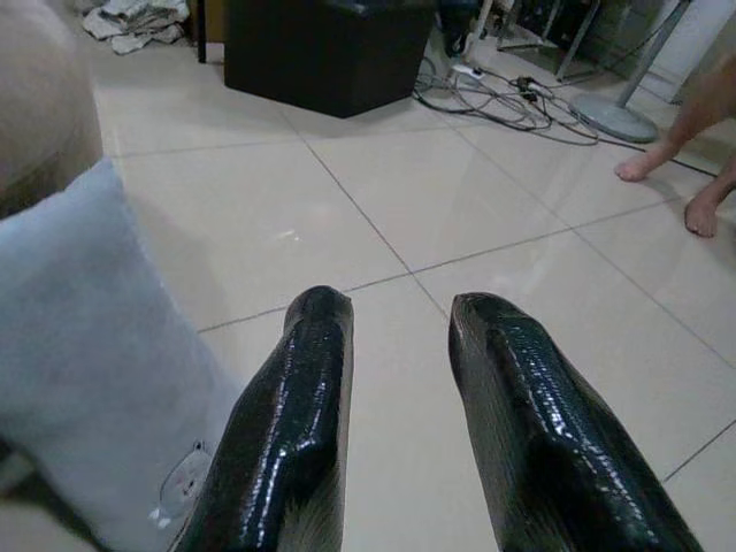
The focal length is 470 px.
Question: How far is the point at [92, 351] from me, looking through this camera in mm?
Answer: 408 millimetres

Question: Tell me which of the point at [584, 236] and the point at [557, 352] sits nearer to the lens.
Answer: the point at [557, 352]

Question: What's the depth of the point at [251, 389] in this frame in mm?
Answer: 66 millimetres

Question: What depth does the camera see the point at [405, 289] at in mm?
Answer: 913 millimetres

Question: How much distance separates the camera from the point at [129, 245] in mm?
Answer: 467 millimetres

